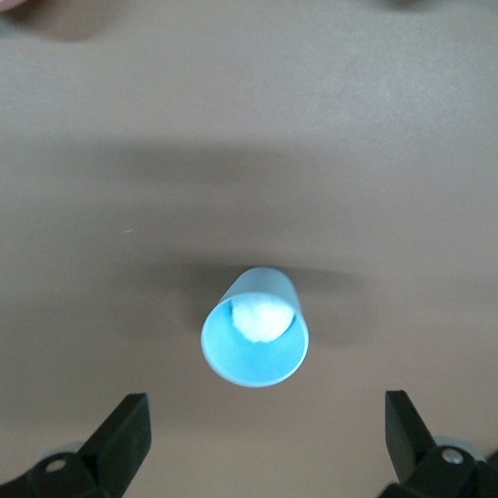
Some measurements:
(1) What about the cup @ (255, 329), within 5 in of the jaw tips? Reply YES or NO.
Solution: NO.
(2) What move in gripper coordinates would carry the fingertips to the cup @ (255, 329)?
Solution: Left: 0.8 in, down: 1.1 in, forward: 7.1 in.
